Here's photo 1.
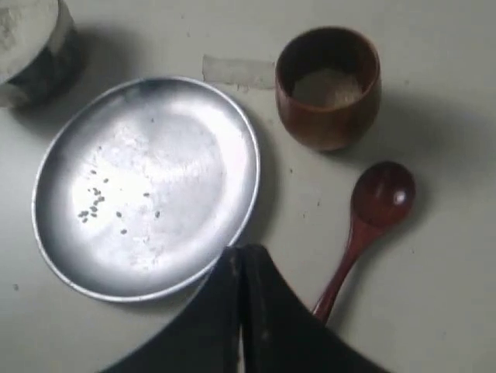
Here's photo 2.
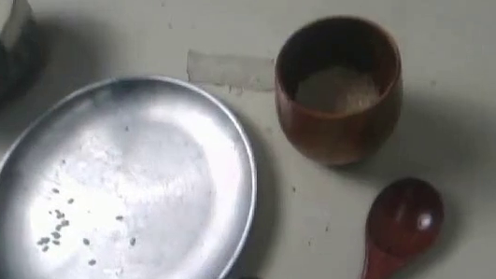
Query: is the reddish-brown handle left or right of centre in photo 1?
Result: right
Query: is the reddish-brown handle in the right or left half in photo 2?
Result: right
